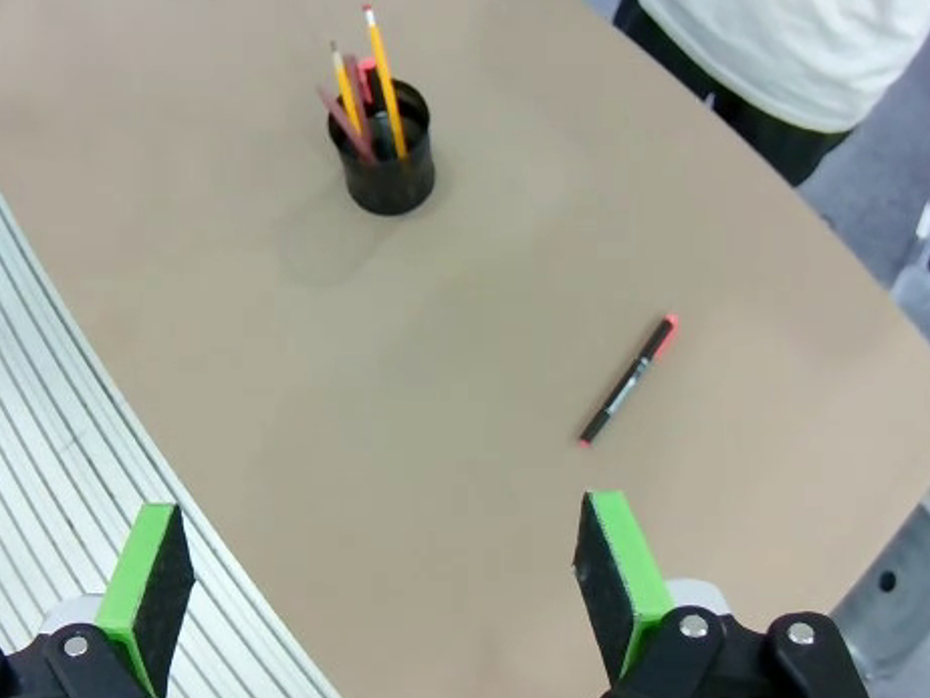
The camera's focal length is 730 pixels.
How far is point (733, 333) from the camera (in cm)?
58.3
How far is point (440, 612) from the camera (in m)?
0.55
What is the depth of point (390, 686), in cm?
53.3
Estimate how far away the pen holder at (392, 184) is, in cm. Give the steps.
Real size ≈ 10.2 cm
Edges: (371, 99), (408, 210)
Size in pixels = sqrt((408 - 371)^2 + (210 - 99)^2) = 117 px
Depth = focal length * real size / size in pixels = 730 * 10.2 / 117 = 63.6 cm
